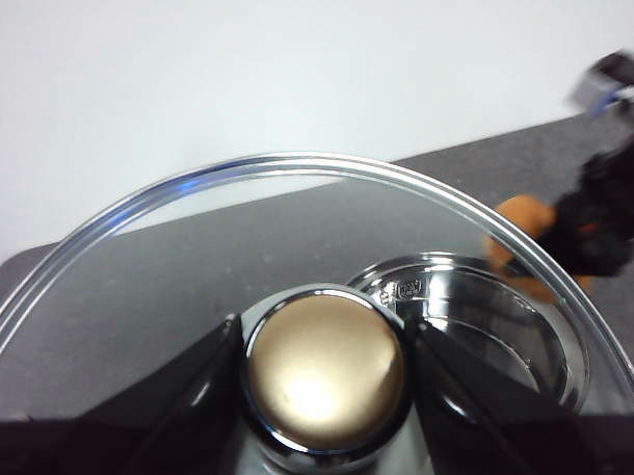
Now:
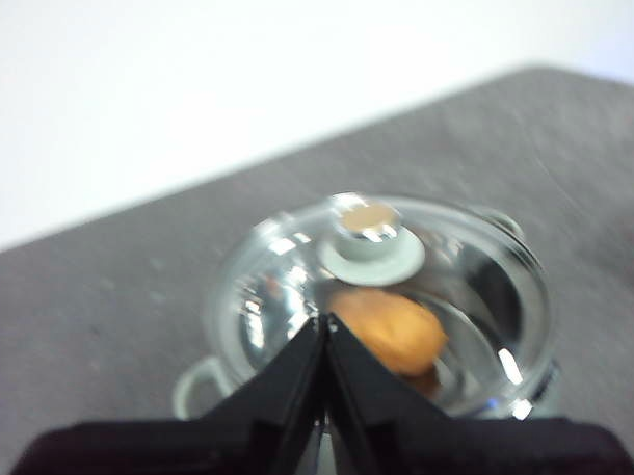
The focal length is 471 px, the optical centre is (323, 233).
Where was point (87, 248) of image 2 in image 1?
[210, 236]
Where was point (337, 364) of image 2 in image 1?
on the gripper
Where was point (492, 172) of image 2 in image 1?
hidden
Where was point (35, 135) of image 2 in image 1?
[181, 138]
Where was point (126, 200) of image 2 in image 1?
[242, 195]
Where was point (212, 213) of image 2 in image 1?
[314, 219]
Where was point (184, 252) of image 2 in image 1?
[289, 252]
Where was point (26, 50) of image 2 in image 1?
[184, 69]
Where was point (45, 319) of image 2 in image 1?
[178, 295]
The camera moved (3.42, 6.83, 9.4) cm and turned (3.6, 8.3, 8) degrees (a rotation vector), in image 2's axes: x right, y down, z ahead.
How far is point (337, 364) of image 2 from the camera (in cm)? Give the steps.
In image 1: it moves with the camera, so can't triangulate
Depth ~ 9.9 cm
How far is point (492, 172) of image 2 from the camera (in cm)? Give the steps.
In image 1: hidden, so can't triangulate
Depth ~ 71.3 cm
